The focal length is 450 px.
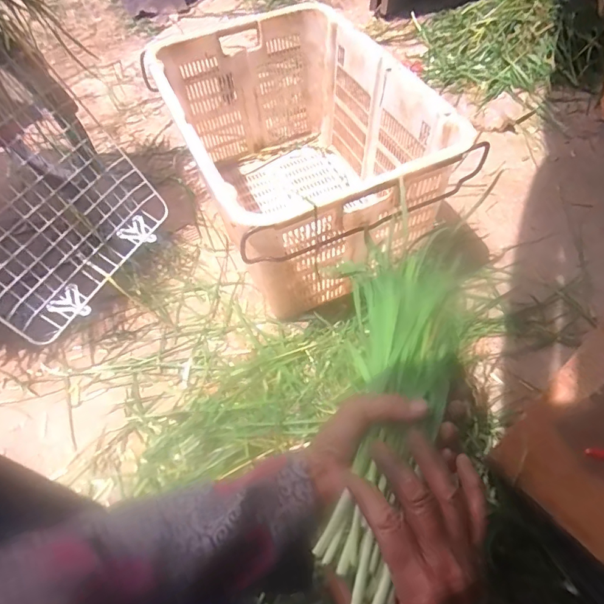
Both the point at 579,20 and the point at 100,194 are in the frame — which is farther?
the point at 579,20

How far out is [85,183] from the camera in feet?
3.28

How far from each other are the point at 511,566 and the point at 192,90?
128.3 centimetres

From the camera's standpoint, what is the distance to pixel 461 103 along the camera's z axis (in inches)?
61.70

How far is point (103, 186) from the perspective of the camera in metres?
1.03

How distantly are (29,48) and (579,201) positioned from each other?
141.7 centimetres

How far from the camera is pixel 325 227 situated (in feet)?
2.75

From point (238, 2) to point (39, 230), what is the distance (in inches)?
70.03

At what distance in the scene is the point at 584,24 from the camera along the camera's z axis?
5.383 feet

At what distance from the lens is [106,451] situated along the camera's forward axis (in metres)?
0.92

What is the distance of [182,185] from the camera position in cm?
137.7

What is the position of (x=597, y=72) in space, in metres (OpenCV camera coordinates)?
(1.040, -0.810, 1.582)

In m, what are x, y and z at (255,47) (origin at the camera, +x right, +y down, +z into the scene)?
(-0.126, -0.686, 1.217)

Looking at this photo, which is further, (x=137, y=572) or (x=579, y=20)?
(x=579, y=20)

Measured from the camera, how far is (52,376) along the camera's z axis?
102.3 centimetres

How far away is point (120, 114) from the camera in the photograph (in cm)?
159.2

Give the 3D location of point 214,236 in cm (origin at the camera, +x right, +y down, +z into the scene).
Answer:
(-24.3, -18.1, 125.9)

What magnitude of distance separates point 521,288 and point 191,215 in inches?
35.30

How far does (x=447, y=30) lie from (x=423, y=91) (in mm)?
1103

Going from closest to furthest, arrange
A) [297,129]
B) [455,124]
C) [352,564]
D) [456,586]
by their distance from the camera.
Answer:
[456,586], [352,564], [455,124], [297,129]

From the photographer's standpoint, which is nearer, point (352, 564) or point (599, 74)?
point (352, 564)

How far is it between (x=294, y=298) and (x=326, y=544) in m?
0.72

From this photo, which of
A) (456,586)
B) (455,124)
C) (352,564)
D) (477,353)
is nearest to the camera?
(456,586)
